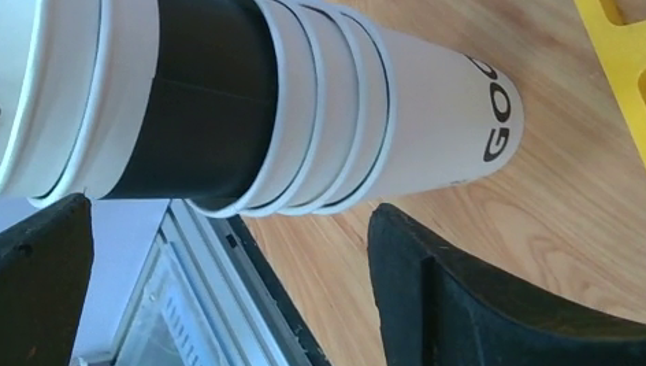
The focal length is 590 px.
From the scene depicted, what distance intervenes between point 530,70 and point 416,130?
0.098 meters

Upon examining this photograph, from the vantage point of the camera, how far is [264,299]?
0.480 meters

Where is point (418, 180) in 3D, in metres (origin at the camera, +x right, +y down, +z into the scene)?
(0.039, -0.002, 0.257)

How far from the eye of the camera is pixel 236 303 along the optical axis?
498 millimetres

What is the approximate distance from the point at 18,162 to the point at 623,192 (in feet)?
0.797

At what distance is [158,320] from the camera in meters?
0.600

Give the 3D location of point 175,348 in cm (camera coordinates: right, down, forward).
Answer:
(-14.5, 16.1, 57.3)

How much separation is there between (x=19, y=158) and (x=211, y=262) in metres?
0.388

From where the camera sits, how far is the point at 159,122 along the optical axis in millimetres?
164

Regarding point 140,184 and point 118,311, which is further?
point 118,311

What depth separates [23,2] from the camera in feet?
0.597

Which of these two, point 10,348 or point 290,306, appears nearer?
point 10,348

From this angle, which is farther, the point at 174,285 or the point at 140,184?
the point at 174,285

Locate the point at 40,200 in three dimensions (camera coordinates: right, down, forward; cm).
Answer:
(-8.4, 0.6, 16.7)

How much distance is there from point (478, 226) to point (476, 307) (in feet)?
0.815

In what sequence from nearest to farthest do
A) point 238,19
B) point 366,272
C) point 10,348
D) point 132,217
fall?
1. point 10,348
2. point 238,19
3. point 366,272
4. point 132,217

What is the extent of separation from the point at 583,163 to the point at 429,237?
0.194 metres

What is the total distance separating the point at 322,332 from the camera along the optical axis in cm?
41.7

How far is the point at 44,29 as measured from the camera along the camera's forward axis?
0.134 metres

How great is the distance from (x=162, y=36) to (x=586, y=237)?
21.4cm

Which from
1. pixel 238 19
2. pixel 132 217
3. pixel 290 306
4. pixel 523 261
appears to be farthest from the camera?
pixel 132 217

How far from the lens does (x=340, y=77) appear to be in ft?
0.672

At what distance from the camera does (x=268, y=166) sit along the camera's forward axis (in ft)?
0.640
